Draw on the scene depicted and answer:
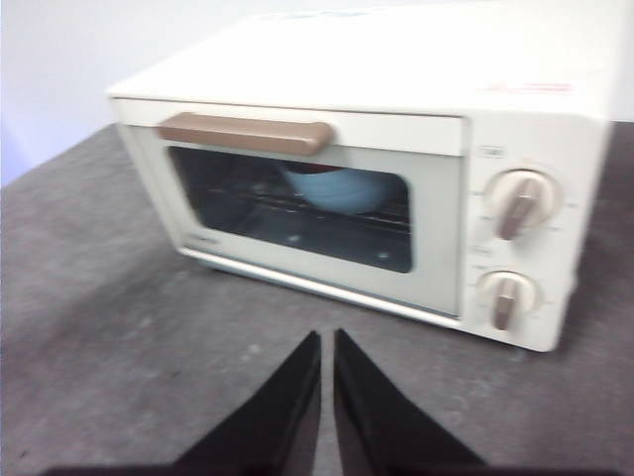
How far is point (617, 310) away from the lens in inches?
14.17

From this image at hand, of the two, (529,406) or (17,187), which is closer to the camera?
(529,406)

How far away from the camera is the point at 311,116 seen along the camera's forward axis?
0.919 ft

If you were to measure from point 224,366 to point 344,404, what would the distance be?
303 millimetres

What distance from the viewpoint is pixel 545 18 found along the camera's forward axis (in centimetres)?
31.9

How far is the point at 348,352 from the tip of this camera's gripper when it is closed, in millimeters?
19

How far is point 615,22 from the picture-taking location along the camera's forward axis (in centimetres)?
29.4

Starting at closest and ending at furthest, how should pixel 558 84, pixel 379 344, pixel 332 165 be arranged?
pixel 558 84 → pixel 332 165 → pixel 379 344

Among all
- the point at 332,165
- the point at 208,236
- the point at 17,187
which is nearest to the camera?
the point at 332,165

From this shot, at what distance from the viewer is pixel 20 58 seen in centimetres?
88.1

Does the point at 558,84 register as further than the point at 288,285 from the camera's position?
No

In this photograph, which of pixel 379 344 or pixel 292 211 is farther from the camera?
pixel 292 211

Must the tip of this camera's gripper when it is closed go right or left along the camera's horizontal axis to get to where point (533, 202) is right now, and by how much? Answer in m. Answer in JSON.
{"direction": "right", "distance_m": 0.108}

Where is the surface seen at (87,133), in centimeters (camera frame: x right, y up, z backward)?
(-49.5, 21.6, -93.8)

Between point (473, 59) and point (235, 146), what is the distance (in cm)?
16.0

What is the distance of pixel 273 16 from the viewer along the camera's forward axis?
0.458m

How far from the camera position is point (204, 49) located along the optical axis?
40.5 cm

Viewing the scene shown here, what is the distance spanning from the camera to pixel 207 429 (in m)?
0.335

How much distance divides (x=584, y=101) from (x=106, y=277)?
480 millimetres

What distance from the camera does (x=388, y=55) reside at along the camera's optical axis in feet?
1.022

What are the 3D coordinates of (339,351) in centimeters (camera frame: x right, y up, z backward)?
(0.3, -2.7, -10.6)

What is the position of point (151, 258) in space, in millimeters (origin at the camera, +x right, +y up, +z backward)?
(-200, -25, -516)

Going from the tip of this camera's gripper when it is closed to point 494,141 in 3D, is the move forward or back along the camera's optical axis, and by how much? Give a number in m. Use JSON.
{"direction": "forward", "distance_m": 0.111}

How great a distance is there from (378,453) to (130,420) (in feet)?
1.128

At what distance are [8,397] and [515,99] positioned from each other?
45.7 centimetres

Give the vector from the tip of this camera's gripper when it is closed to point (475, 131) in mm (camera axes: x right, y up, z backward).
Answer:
(78, 85, -113)
